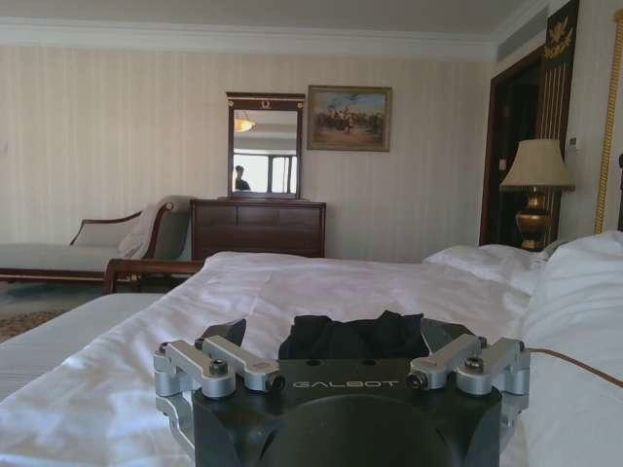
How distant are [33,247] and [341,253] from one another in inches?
108.78

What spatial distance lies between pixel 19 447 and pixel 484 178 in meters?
3.847

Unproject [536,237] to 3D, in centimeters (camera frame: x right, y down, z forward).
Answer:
(144.1, -0.7, 245.1)

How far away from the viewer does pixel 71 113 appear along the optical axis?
3.572m

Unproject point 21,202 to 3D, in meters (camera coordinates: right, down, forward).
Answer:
(-2.795, -0.348, 3.647)

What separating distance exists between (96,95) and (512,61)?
3.731 m

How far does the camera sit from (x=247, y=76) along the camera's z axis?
356.7 centimetres

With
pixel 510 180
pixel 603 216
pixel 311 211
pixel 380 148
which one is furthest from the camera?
pixel 380 148

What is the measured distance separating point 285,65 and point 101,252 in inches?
91.56

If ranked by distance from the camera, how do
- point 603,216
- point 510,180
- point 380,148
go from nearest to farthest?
point 603,216, point 510,180, point 380,148

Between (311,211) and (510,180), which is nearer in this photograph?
(510,180)

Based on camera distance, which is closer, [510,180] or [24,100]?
[510,180]

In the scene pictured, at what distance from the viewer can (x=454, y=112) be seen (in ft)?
11.877

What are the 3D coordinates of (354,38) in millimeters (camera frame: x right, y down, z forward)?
(388, -1867, 3543)

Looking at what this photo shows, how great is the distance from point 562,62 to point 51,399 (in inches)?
124.47

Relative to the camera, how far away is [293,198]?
3.630 m

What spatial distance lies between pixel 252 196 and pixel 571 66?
263.7 centimetres

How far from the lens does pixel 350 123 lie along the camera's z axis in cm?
361.3

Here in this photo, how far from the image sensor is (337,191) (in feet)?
12.095

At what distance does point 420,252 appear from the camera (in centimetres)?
374.5

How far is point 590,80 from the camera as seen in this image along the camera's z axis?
7.523 feet

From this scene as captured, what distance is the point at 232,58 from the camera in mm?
3548

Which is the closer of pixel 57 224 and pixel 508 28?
pixel 508 28
